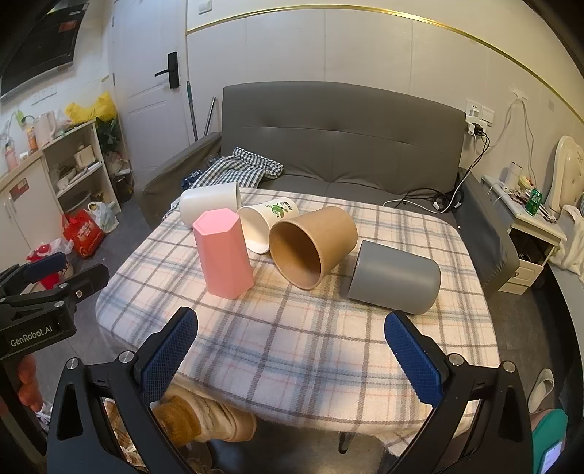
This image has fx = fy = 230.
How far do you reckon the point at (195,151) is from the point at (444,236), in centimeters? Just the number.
101.7
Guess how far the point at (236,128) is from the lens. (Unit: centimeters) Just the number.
97.3
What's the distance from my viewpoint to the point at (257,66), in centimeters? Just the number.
82.9
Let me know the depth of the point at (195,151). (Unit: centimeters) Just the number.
91.9
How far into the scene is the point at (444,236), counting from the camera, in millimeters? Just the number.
355
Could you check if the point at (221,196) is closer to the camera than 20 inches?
Yes
